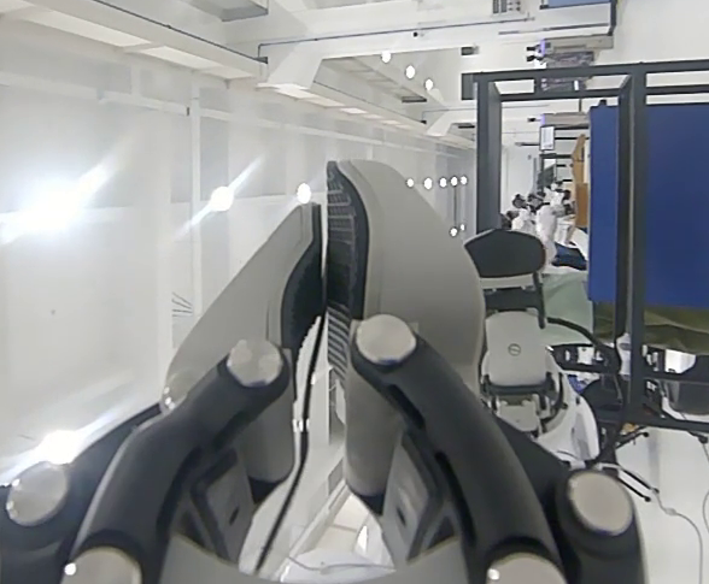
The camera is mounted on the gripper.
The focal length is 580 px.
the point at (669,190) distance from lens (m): 1.6
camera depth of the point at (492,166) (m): 1.5
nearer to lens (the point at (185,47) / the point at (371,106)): point at (185,47)
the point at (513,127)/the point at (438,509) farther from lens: point at (513,127)
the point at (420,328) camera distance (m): 0.1
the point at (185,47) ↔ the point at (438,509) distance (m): 4.4
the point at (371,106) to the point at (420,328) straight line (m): 6.6
